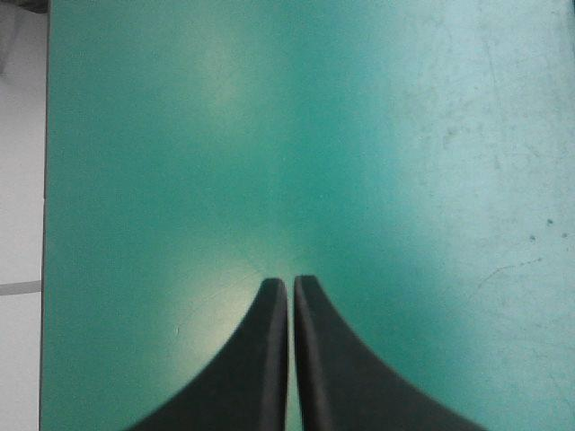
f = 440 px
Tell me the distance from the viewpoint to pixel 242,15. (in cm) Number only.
32.3
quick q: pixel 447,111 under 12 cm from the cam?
No
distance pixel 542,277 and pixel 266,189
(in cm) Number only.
17.4
